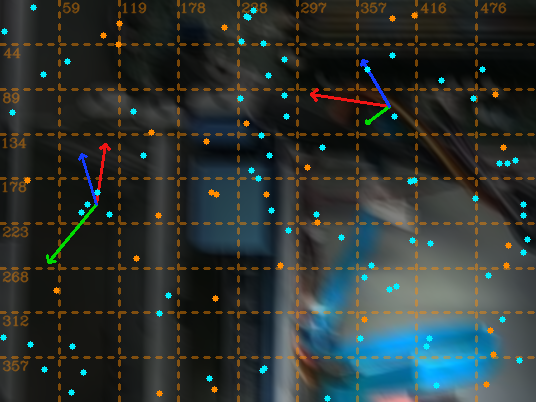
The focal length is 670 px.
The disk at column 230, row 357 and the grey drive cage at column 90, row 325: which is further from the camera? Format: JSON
{"value": "grey drive cage"}

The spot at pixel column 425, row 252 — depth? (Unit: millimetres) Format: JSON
{"value_mm": 354}

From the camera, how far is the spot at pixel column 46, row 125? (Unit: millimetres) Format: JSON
{"value_mm": 212}

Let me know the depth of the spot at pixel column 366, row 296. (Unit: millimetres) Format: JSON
{"value_mm": 354}

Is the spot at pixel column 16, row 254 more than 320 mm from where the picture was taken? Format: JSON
{"value": false}

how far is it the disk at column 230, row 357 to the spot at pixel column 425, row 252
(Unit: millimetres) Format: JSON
{"value_mm": 179}

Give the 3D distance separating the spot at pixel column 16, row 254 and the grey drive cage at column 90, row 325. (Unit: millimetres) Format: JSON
{"value_mm": 132}

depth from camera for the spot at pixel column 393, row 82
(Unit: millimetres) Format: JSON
{"value_mm": 339}

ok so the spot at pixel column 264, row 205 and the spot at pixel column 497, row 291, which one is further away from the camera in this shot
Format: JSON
{"value": "spot at pixel column 497, row 291"}

